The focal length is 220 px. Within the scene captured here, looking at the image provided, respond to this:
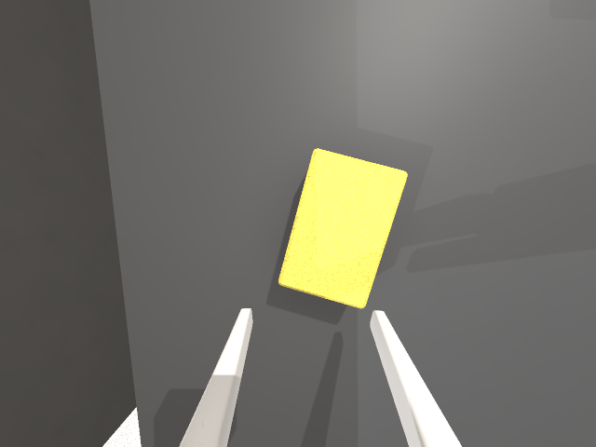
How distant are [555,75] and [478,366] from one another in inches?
8.01

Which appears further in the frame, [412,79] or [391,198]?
[412,79]

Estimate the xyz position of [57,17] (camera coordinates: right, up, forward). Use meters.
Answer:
(-0.473, 0.405, 0.441)

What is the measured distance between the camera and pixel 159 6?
15.6 cm

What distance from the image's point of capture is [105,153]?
1.764 feet

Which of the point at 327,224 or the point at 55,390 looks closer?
the point at 327,224

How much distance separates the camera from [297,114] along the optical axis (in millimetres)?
157

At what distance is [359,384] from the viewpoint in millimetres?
175

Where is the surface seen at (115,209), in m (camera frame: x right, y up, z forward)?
(-0.141, 0.011, 0.174)

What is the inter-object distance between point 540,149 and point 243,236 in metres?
0.210

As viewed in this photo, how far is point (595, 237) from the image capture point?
0.496 feet

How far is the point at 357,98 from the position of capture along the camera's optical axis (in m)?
0.153

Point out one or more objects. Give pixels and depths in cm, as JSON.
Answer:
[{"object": "sponge", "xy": [341, 227], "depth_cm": 13.1}]

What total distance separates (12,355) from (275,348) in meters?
0.499

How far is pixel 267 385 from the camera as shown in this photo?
0.180 metres

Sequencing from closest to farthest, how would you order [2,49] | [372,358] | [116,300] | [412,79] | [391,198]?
1. [391,198]
2. [412,79]
3. [372,358]
4. [2,49]
5. [116,300]

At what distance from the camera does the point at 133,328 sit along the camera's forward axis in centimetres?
18.4

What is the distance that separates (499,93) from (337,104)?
104 mm
